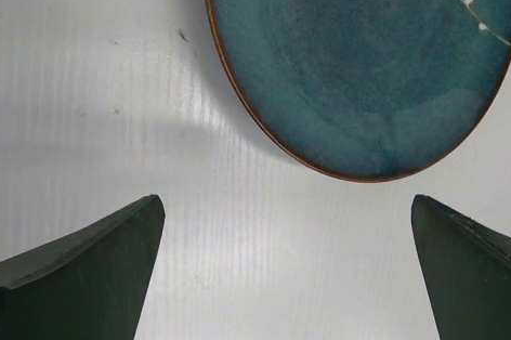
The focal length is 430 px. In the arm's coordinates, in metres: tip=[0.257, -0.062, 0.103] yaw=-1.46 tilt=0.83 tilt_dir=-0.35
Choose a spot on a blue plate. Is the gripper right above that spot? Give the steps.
Blue plate: at (364, 5)
Spot straight below the gripper: (212, 162)
Offset right in the picture ≈ 0.092 m
Offset up in the picture ≈ 0.088 m
Picture right, in the arm's axes = (cos(yaw), sin(yaw)) = (cos(-1.46), sin(-1.46)) = (0.111, -0.994)
Picture up, in the arm's axes = (-sin(yaw), cos(yaw)) = (0.994, 0.111)
Move = offset right × picture right + offset up × picture up = 0.092 × (0.111, -0.994) + 0.088 × (0.994, 0.111) = (0.098, -0.082) m
Target = tip + move = (0.257, -0.062) + (0.098, -0.082) = (0.355, -0.144) m
Distance to move = √(0.098² + (-0.082)²) = 0.128 m
Lined up (within 0.02 m)? 0.128 ≥ 0.02, so no
